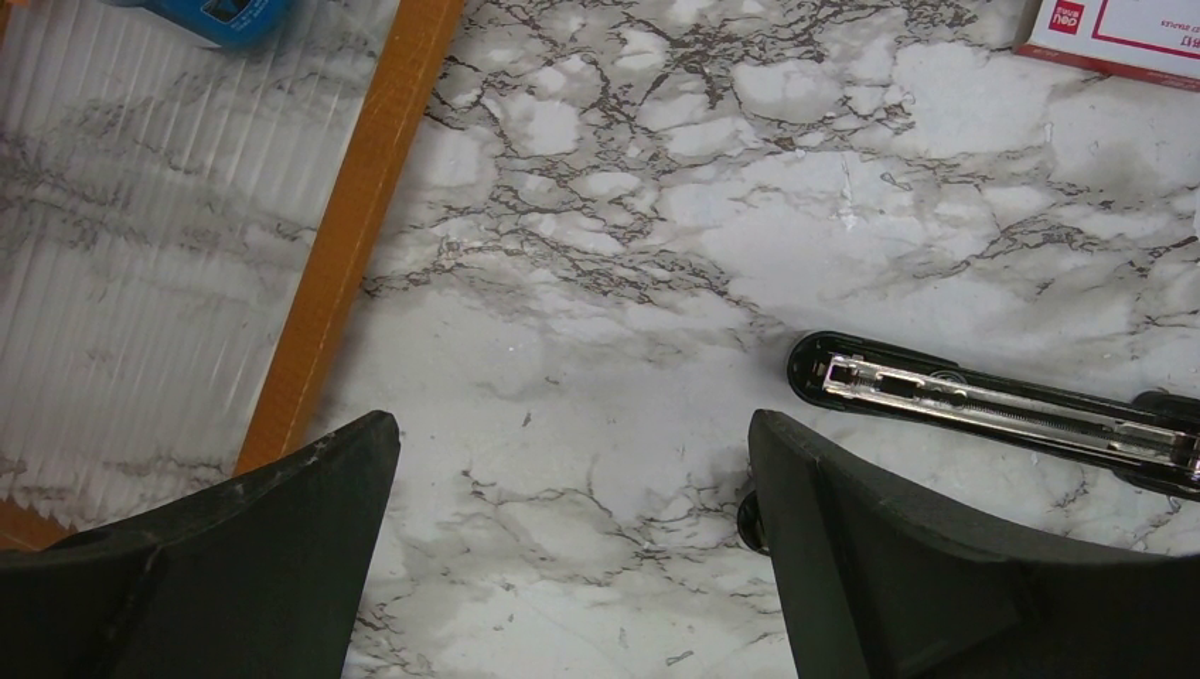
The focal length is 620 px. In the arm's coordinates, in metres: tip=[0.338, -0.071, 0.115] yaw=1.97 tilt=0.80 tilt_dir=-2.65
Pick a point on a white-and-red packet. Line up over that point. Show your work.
White-and-red packet: at (1131, 38)
Where the gripper would land: (608, 373)
Gap right in the picture ≈ 0.181 m
Gap up in the picture ≈ 0.120 m
Picture right, in the arm's axes = (cos(yaw), sin(yaw)) = (cos(1.97), sin(1.97)) = (-0.389, 0.921)
Picture up, in the arm's axes = (-sin(yaw), cos(yaw)) = (-0.921, -0.389)
Move = gap right × picture right + gap up × picture up = 0.181 × (-0.389, 0.921) + 0.120 × (-0.921, -0.389) = (-0.181, 0.120) m
Goal = tip + move = (0.338, -0.071) + (-0.181, 0.120) = (0.157, 0.049) m
Length of the move = √((-0.181)² + 0.120²) = 0.217 m
Lined up to begin with (within 0.02 m)? 0.217 ≥ 0.02, so no
